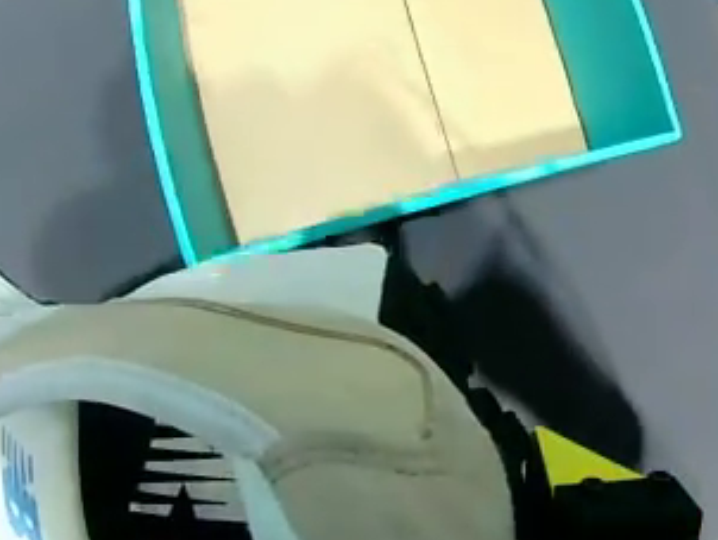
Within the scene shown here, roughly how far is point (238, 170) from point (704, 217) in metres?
0.50

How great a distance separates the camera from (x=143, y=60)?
28.5 cm

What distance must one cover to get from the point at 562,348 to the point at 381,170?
0.25m

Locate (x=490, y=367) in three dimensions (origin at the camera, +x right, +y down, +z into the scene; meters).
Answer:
(0.124, 0.095, 0.467)

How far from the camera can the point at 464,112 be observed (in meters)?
0.44

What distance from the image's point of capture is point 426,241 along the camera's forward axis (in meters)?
0.45

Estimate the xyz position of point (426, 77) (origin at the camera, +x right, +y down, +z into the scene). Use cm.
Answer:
(5.6, -17.6, 43.4)

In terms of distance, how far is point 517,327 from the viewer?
46.6 centimetres

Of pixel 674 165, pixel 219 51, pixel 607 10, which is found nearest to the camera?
pixel 607 10

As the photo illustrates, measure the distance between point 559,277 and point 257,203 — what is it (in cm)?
29.4

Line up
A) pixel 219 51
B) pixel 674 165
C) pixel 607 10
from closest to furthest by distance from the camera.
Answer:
pixel 607 10, pixel 219 51, pixel 674 165

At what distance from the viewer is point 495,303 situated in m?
0.46

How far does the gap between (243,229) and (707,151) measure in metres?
0.51

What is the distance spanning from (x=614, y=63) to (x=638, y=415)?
38.4 cm

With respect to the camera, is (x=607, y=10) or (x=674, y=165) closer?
(x=607, y=10)

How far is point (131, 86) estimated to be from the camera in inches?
16.55

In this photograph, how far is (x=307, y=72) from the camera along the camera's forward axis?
0.42 metres

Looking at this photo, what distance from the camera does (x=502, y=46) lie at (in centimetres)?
43.5

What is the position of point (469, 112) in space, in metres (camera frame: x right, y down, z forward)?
(0.097, -0.144, 0.438)

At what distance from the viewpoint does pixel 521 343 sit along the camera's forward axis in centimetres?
46.8

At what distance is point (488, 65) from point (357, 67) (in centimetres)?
12.4

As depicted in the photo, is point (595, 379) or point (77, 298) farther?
point (595, 379)

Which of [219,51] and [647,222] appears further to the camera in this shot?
[647,222]
